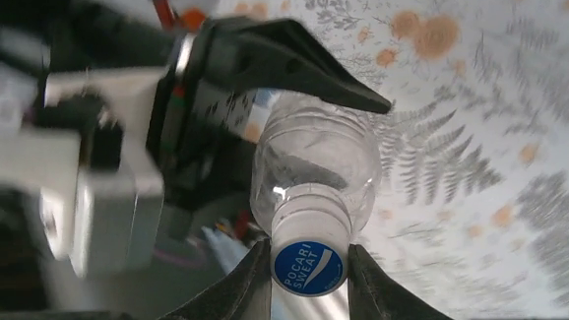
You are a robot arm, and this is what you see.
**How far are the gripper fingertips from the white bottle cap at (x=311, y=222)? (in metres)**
0.014 metres

